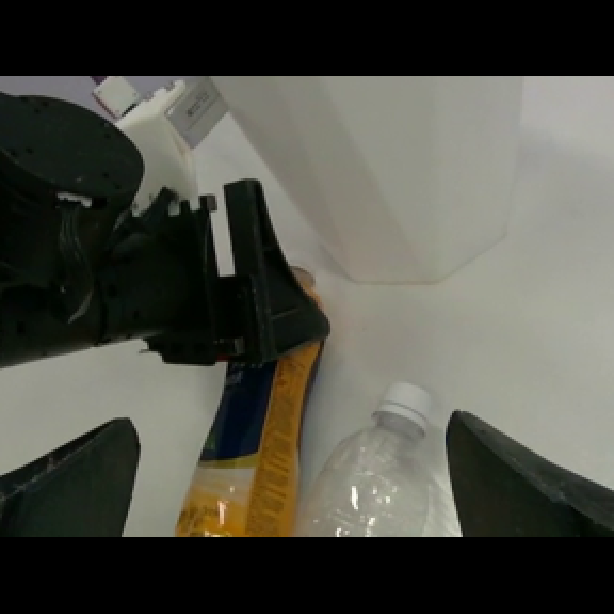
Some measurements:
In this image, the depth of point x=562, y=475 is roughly 3.9 inches.
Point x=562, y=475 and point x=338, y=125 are 9.7 inches apart.
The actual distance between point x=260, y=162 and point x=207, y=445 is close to 13.1 inches.
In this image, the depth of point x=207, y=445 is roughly 13.6 inches.
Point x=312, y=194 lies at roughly 14.8 inches from the camera.
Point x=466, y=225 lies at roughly 15.3 inches from the camera.
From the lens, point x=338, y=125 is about 12.2 inches away.
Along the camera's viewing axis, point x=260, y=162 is 23.3 inches out.
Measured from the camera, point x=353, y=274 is 17.8 inches away.
